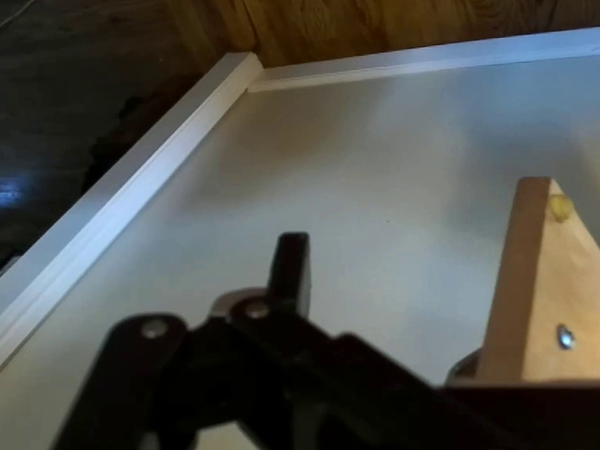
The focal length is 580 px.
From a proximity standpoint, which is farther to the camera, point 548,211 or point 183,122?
point 183,122

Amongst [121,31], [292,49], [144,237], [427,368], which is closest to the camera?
[427,368]

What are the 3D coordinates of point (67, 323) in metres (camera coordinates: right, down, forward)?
(-0.523, 0.223, 1.377)

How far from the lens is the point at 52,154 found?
320.3 centimetres

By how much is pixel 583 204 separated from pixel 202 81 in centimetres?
142.7

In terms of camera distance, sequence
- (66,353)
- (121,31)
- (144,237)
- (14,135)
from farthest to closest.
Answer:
(14,135), (121,31), (144,237), (66,353)

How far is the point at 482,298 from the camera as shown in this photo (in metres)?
0.989

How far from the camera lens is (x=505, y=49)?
161.9cm

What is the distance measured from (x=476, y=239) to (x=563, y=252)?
3.102ft

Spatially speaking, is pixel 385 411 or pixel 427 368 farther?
pixel 427 368

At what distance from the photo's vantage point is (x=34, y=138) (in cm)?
317.8

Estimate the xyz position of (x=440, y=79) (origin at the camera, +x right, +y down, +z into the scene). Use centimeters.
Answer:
(41.4, -42.8, 164.7)

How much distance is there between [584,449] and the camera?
0.080 metres

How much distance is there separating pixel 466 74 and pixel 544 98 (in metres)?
0.294

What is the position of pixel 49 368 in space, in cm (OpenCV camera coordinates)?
(-52.1, 30.0, 127.9)

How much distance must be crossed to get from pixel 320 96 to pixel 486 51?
0.538 metres

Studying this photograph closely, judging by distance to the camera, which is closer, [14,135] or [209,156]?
[209,156]

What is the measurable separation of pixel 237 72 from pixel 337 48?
368 millimetres

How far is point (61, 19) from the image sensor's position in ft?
8.110

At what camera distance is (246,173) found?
163.4cm

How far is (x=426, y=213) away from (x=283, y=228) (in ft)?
1.125

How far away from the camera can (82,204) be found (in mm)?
1624

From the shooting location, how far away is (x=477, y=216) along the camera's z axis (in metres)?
1.150
